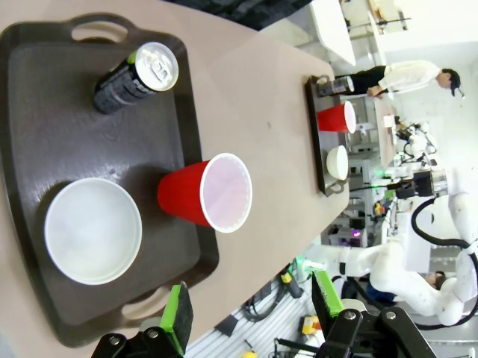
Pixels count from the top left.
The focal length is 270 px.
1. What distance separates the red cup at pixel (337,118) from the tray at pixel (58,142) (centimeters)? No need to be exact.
about 75cm
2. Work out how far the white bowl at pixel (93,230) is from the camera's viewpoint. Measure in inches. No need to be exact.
about 11in
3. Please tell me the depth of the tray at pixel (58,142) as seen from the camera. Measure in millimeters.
about 263mm
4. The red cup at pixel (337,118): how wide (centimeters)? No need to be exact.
about 8cm
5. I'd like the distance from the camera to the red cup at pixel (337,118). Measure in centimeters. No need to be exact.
about 79cm
